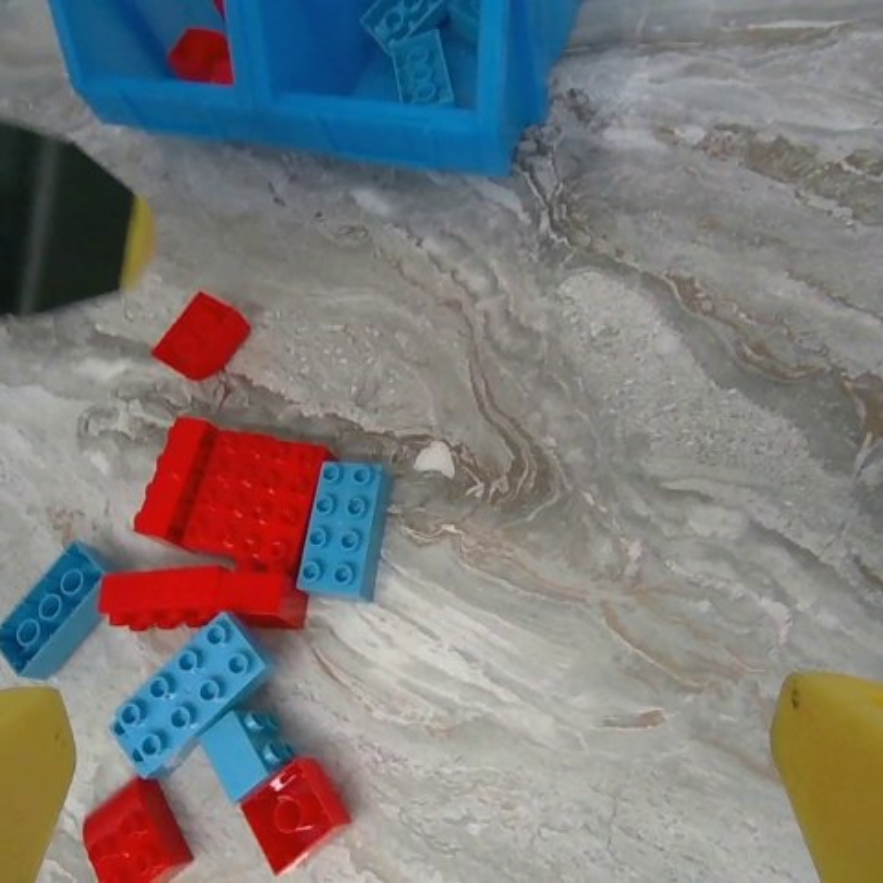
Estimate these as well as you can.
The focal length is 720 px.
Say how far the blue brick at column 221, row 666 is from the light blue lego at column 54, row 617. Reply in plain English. Measured point to point, the blue brick at column 221, row 666 and the light blue lego at column 54, row 617 are 0.112 m apart.
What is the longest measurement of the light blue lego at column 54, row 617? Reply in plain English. The estimated length of the light blue lego at column 54, row 617 is 0.069 m.
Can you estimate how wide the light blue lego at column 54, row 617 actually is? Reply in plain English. In reality, the light blue lego at column 54, row 617 is 0.038 m wide.
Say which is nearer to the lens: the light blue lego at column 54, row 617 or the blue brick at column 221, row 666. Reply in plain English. Looking at the light blue lego at column 54, row 617 and the blue brick at column 221, row 666, the camera sits closer to the blue brick.
